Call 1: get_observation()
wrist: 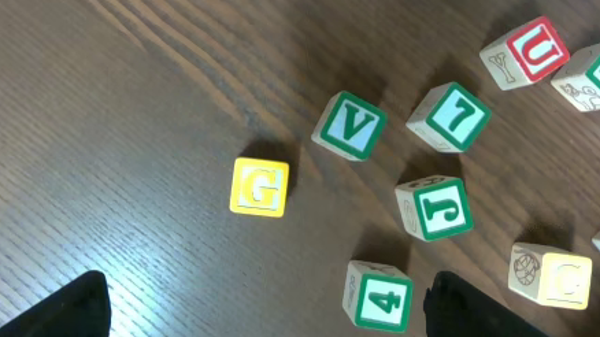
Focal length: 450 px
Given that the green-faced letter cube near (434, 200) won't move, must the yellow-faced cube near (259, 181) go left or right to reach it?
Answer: right
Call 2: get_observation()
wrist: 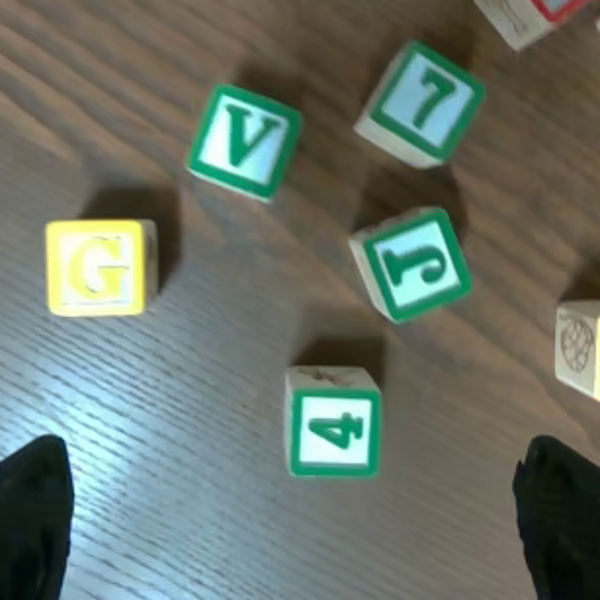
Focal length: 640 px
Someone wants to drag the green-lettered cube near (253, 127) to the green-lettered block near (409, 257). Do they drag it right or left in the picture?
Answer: right
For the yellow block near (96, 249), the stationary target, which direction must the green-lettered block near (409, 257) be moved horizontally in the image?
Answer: left
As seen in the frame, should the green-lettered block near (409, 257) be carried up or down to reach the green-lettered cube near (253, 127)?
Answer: up
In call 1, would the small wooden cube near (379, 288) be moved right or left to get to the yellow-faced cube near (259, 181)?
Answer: left
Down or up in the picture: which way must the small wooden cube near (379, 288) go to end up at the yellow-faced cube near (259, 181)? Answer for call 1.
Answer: up
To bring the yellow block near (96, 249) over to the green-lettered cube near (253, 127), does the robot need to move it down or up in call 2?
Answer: up
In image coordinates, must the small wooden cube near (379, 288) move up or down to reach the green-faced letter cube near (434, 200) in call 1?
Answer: up
